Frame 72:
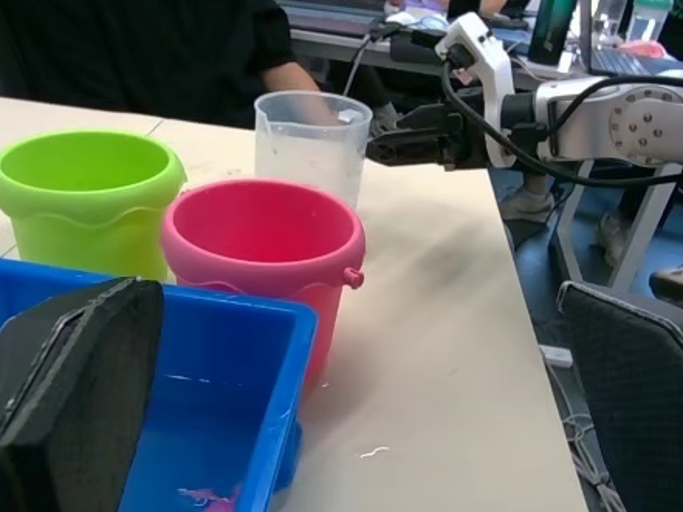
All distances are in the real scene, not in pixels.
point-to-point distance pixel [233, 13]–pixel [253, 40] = 60mm
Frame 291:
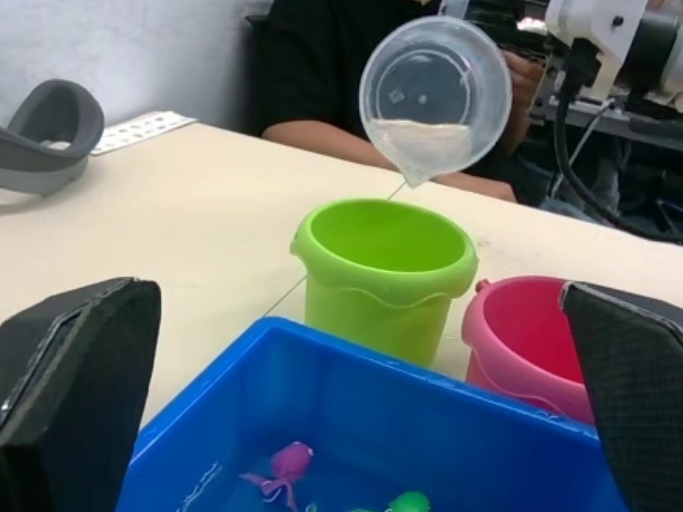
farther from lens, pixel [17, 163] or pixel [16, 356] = pixel [17, 163]
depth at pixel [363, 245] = 416mm
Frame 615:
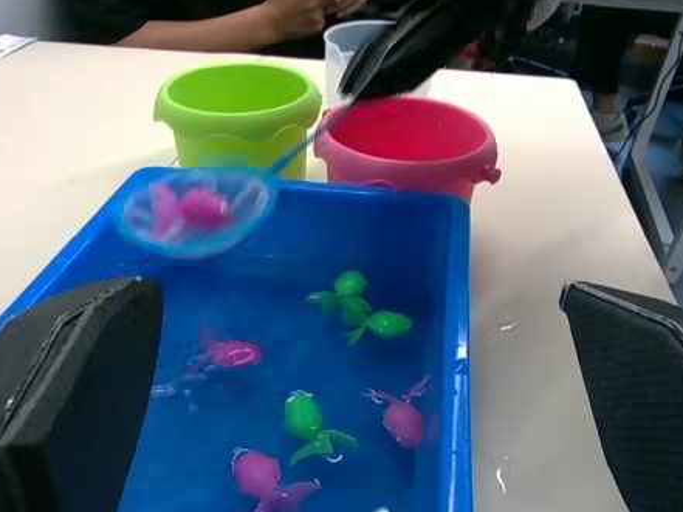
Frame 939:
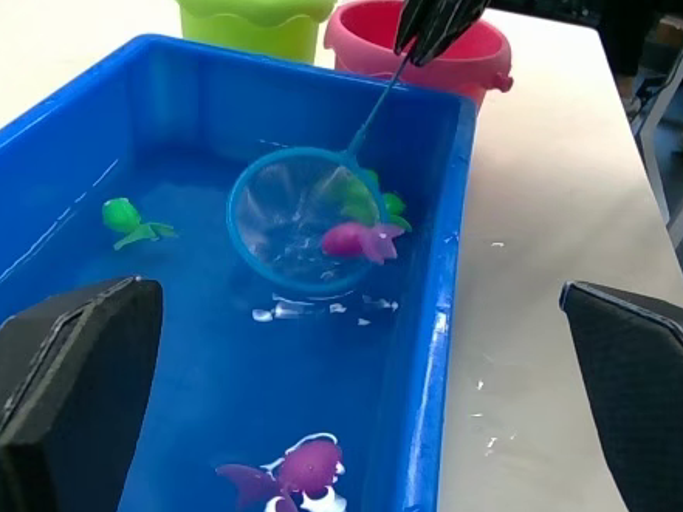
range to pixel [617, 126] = 524mm
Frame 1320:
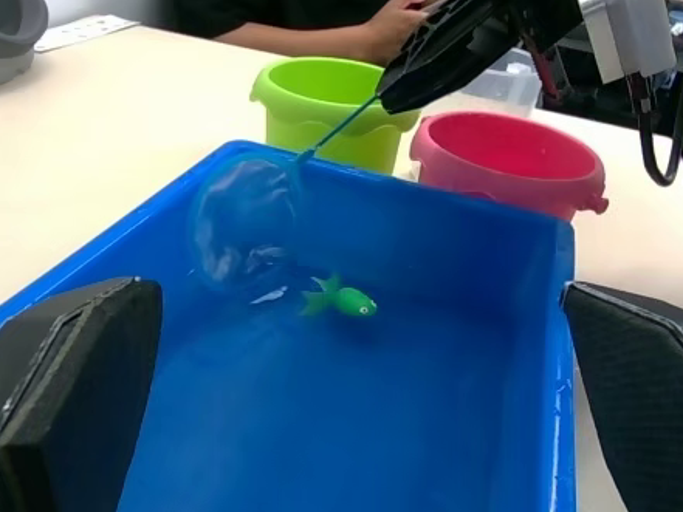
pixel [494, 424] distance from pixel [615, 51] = 168mm
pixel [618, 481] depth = 83mm
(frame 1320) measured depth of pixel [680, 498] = 69mm
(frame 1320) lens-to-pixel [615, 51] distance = 253mm
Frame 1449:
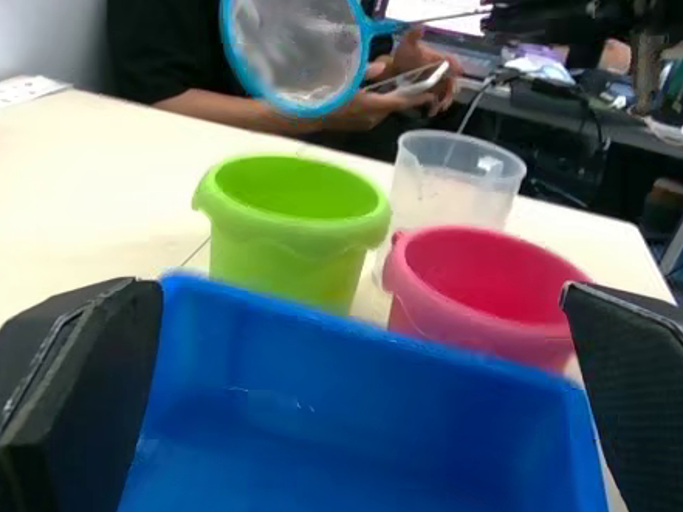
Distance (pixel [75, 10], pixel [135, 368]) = 899mm
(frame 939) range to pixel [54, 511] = 61mm
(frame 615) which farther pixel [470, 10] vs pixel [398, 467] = pixel [470, 10]
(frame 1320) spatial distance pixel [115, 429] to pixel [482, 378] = 241mm
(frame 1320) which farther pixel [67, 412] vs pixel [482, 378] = pixel [482, 378]
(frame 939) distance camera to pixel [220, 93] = 344mm
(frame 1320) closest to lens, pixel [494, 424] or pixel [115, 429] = pixel [115, 429]
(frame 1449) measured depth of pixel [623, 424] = 80mm
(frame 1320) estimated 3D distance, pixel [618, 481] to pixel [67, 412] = 72mm
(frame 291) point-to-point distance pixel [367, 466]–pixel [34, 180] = 442mm
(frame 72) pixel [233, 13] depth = 1094mm
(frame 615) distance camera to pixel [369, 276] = 348mm
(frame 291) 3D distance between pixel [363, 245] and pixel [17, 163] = 348mm
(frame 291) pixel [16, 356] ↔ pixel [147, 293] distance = 29mm
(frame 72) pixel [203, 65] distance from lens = 1064mm
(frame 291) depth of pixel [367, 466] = 306mm
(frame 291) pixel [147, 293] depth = 94mm
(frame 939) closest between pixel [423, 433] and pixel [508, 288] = pixel [423, 433]
